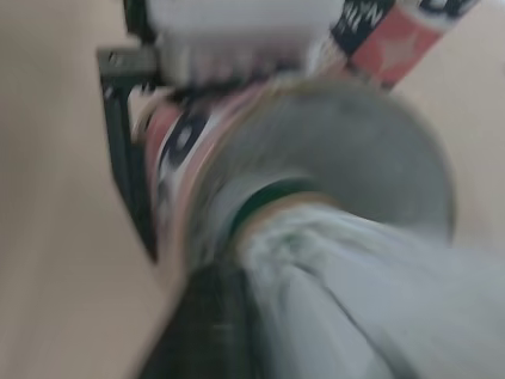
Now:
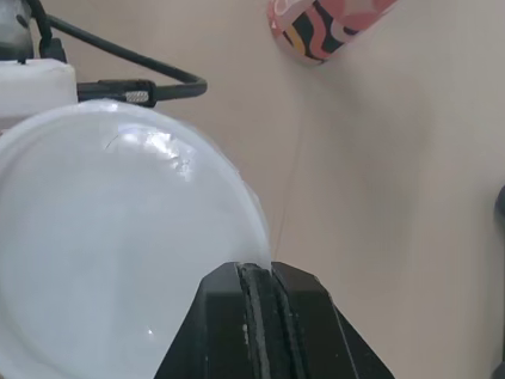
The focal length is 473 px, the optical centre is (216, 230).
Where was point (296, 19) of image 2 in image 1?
hidden
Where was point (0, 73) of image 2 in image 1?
moved
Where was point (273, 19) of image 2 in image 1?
hidden
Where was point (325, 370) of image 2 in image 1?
on the gripper
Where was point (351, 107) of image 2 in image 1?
hidden
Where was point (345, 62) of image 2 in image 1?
hidden
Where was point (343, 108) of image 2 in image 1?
hidden
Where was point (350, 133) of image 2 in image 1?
hidden
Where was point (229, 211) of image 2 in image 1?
moved
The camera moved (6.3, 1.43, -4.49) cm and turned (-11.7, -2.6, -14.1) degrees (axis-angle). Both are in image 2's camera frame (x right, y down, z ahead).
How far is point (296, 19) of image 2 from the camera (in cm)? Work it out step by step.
In image 1: hidden, so can't triangulate
Estimated depth ≈ 34.1 cm
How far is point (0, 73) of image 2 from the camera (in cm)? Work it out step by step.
In image 1: it moved, so can't triangulate
Estimated depth ≈ 14.7 cm
